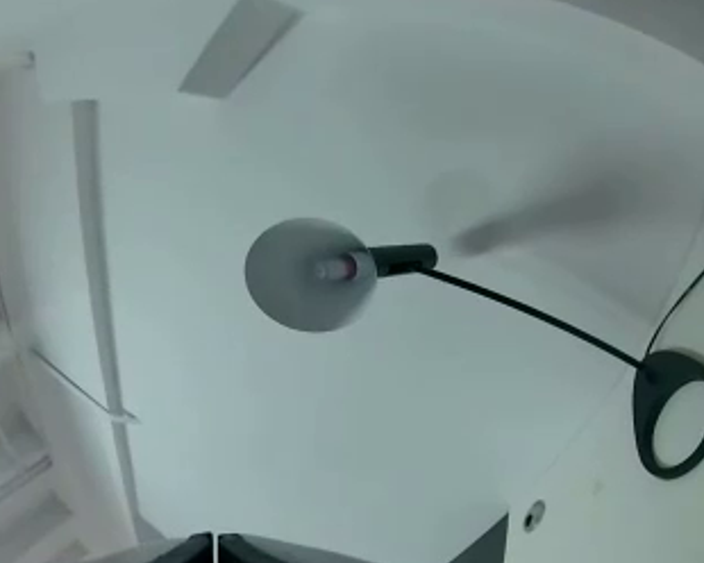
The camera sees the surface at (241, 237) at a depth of 28.3 inches.
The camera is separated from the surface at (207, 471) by 39.7 inches.
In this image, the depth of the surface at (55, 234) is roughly 34.5 inches.
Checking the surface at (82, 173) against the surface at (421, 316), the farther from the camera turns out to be the surface at (82, 173).
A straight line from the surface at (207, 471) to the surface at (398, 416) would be 30.3 inches long.
